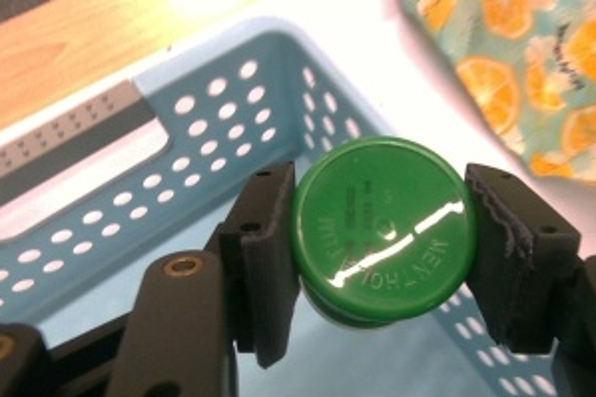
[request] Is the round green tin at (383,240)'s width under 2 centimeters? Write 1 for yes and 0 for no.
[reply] 0
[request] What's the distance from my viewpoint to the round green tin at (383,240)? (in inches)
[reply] 3.7 inches
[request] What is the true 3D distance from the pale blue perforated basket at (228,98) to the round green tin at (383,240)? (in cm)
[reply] 12.3 centimeters
